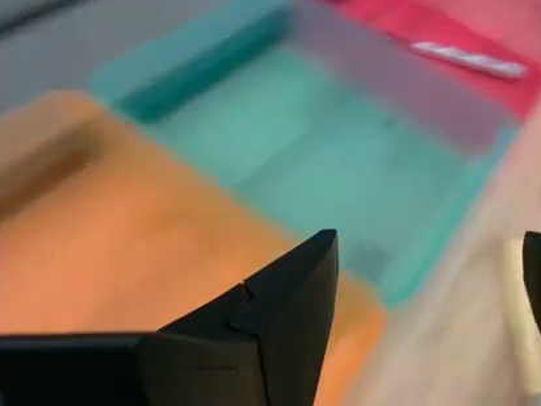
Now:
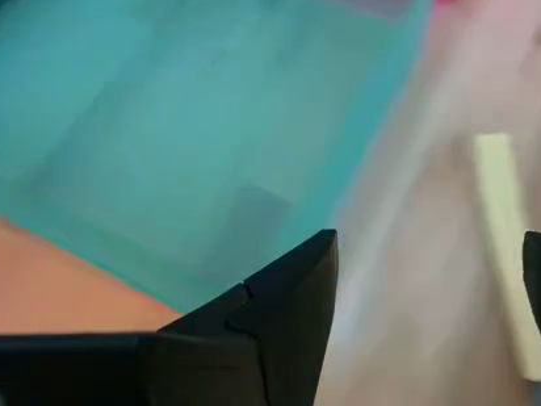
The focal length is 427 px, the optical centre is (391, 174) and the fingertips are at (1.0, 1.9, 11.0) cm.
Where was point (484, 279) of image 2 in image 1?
[504, 332]
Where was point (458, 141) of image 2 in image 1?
[496, 240]
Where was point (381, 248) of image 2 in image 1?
[444, 300]
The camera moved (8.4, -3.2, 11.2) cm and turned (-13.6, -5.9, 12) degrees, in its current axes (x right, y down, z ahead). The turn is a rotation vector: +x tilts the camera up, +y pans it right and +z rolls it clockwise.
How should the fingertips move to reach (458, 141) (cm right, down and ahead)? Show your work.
Match in image 1: (496, 240)
Lens distortion: small
Corrected for the turn = (496, 240) rotated by (13.6, 5.9, -12) degrees = (545, 110)
Shift in x = 545 − 458 = 87 px
Pixels from centre = 545 − 391 = 154 px
Depth = (focal length × move right − pixels from centre × move ahead) ÷ shift = (427 × 8.4 − 154 × 11.2) ÷ 87 = (3586.8 − 1724.8) ÷ 87 = 1862 ÷ 87 = 21.4 cm
Right of the camera = (x − centre x) × depth ÷ focal length = (458 − 391) × 21.4 ÷ 427 = 3.4 cm
Down from the camera = (y − centre y) × depth ÷ focal length = (141 − 174) × 21.4 ÷ 427 = -1.7 cm
Offset = (right, down, depth) − fingertips = (3.4, -1.7, 21.4) − (1.0, 1.9, 11.0) = (2.4, -3.6, 10.4) cm
Between the fingers? no
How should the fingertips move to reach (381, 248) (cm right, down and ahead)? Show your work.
Match in image 1: (444, 300)
Lens distortion: small
Corrected for the turn = (444, 300) rotated by (13.6, 5.9, -12) degrees = (501, 179)
Shift in x = 501 − 381 = 120 px
Pixels from centre = 501 − 391 = 110 px
Depth = (focal length × move right − pixels from centre × move ahead) ÷ shift = (427 × 8.4 − 110 × 11.2) ÷ 120 = (3586.8 − 1232) ÷ 120 = 2354.8 ÷ 120 = 19.6 cm
Right of the camera = (x − centre x) × depth ÷ focal length = (381 − 391) × 19.6 ÷ 427 = -0.5 cm
Down from the camera = (y − centre y) × depth ÷ focal length = (248 − 174) × 19.6 ÷ 427 = 3.4 cm
Offset = (right, down, depth) − fingertips = (-0.5, 3.4, 19.6) − (1.0, 1.9, 11.0) = (-1.5, 1.5, 8.6) cm
Between the fingers? no
